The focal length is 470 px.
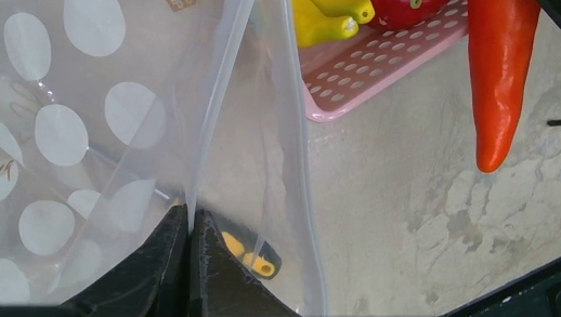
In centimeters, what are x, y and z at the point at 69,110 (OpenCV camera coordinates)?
(-14.1, -3.2, 29.5)

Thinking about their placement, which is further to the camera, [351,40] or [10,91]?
[351,40]

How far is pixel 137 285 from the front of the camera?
8.3 cm

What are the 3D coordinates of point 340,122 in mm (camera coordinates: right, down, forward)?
(47, -29, 385)

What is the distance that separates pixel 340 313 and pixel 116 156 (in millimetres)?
249

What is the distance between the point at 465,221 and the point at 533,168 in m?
0.08

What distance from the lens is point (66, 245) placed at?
0.31m

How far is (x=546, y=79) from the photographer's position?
0.45m

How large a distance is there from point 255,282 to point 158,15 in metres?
0.24

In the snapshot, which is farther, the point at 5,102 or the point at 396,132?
the point at 396,132

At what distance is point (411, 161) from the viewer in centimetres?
41.8

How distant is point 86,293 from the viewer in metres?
0.08

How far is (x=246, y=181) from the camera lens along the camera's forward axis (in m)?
0.36

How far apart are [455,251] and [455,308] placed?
2.39 inches

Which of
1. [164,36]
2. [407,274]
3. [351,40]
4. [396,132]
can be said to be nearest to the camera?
[164,36]

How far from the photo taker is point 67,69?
0.29 metres

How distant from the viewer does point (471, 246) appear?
46.5 centimetres

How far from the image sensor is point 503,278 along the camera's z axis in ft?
1.61

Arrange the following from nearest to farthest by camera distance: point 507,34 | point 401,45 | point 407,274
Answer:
point 507,34 < point 401,45 < point 407,274

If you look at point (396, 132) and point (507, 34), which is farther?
point (396, 132)

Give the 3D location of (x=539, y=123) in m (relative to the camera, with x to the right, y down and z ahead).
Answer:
(0.233, -0.032, 0.457)

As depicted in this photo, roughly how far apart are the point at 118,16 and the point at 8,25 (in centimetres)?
7.2

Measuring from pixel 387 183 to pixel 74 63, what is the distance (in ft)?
0.89
